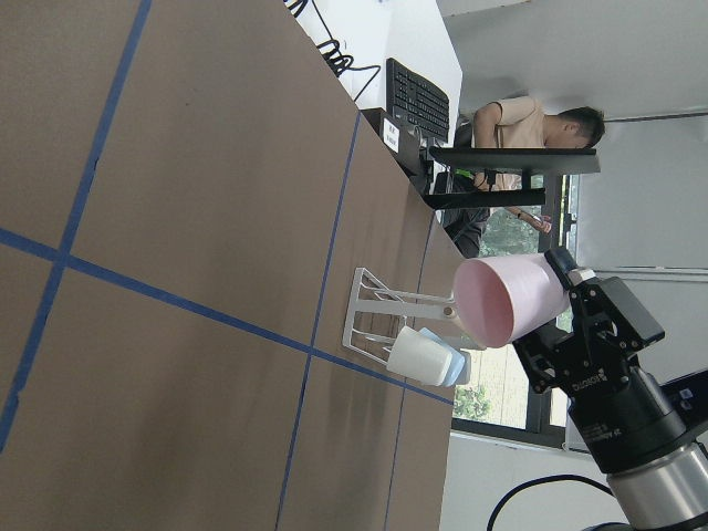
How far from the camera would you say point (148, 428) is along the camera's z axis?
0.477 m

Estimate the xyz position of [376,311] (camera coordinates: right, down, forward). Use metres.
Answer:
(0.035, 0.068, 0.809)

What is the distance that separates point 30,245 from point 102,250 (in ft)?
0.197

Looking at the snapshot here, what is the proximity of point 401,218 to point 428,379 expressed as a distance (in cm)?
36.6

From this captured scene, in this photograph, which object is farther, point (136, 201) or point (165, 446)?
point (165, 446)

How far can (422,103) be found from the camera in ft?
4.412

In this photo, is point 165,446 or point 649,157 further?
point 649,157

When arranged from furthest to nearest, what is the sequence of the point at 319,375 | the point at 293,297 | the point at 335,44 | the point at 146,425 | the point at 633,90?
the point at 633,90
the point at 335,44
the point at 319,375
the point at 293,297
the point at 146,425

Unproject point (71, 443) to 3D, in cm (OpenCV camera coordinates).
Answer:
(-22.6, 13.9, 40.9)

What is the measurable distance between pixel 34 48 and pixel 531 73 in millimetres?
2553

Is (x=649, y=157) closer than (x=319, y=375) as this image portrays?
No

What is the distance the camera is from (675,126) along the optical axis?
262.6cm

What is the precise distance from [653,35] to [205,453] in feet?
8.041

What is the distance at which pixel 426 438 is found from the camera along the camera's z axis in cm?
120.1

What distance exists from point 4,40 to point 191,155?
0.185m

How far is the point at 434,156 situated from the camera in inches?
42.60

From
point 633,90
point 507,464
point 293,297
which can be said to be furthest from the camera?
point 633,90

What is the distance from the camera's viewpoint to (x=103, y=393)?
433 mm

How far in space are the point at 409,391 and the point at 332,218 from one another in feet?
1.604

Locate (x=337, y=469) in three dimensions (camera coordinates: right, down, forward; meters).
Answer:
(-0.026, 0.318, 0.814)

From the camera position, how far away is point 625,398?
0.432m

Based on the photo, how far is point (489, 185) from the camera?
50.99 inches

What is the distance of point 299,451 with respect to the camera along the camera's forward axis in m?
0.712
